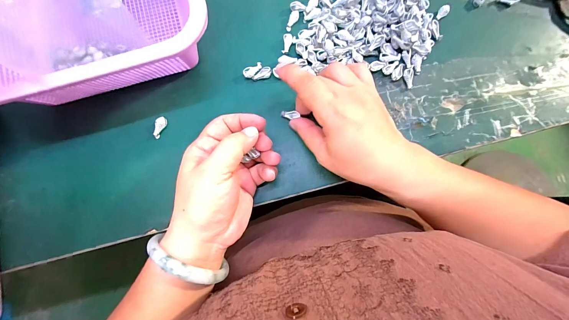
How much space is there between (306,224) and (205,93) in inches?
7.09

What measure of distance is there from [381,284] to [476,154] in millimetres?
1081

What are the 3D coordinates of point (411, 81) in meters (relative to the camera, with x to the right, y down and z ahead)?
(0.134, -0.082, 0.276)

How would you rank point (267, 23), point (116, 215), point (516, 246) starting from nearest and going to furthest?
point (516, 246) < point (116, 215) < point (267, 23)

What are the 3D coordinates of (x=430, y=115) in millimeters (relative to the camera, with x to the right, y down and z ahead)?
(150, -46, 271)

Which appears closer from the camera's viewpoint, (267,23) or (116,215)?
(116,215)

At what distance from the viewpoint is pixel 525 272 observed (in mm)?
159

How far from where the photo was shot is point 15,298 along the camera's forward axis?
34.69 inches

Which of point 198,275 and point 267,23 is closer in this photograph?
point 198,275

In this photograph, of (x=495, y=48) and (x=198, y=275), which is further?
(x=495, y=48)

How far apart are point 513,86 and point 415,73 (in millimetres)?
101

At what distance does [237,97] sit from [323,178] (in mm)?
124

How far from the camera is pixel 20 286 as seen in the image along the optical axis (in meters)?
0.89

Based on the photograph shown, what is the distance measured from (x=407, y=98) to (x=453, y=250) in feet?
0.54

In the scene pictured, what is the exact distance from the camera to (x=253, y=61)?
0.937 feet

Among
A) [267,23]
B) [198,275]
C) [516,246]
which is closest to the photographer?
[198,275]

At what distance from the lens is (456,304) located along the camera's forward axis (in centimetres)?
13.8

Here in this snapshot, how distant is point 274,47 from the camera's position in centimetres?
28.7

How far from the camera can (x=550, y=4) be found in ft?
0.95

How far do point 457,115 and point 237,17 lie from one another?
0.26 metres

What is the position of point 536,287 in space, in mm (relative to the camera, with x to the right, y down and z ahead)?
(139, 70, 145)

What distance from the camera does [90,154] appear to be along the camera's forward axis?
0.905 ft

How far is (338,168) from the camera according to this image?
22.4cm
